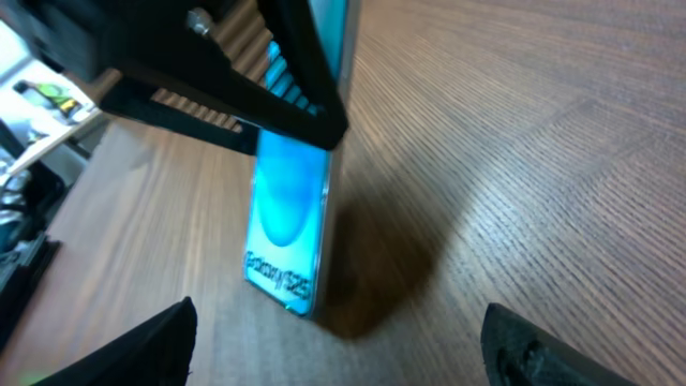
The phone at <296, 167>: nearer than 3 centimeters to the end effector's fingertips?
no

